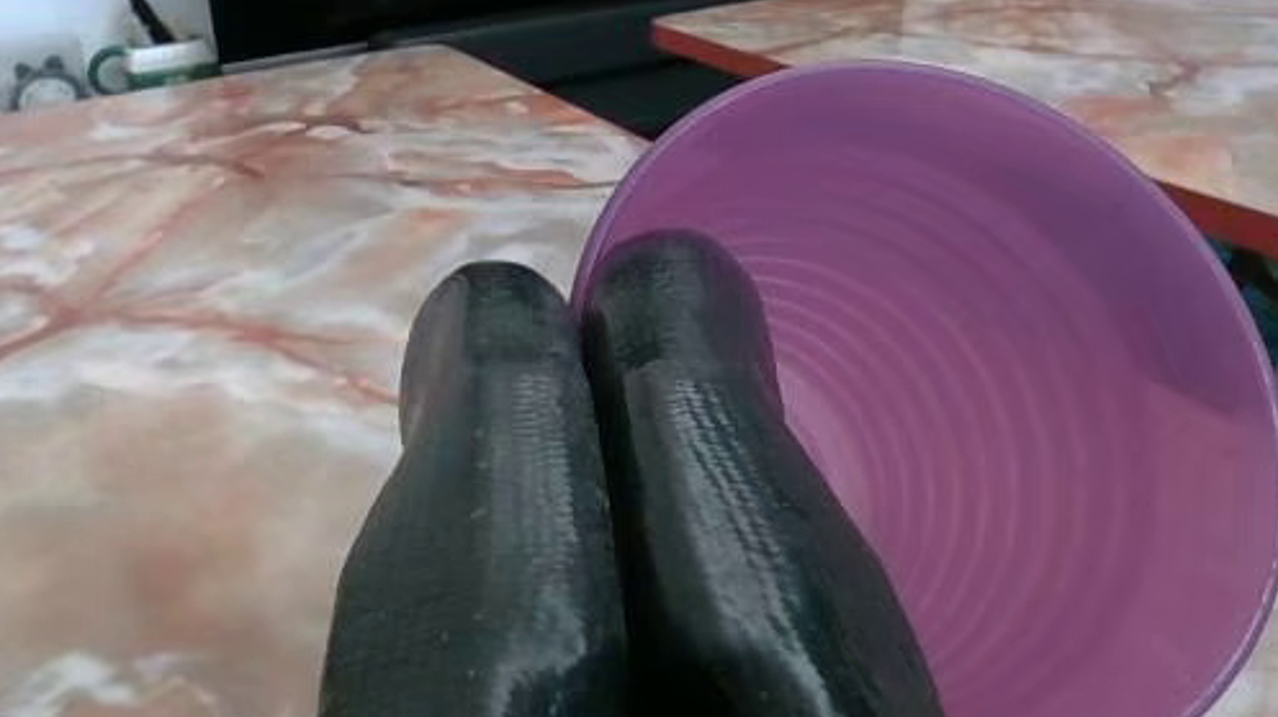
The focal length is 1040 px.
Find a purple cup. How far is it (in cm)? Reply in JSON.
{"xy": [1024, 368], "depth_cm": 13.5}
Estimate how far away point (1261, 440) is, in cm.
10.7
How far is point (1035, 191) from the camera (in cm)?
12.6
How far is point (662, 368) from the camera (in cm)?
7.9
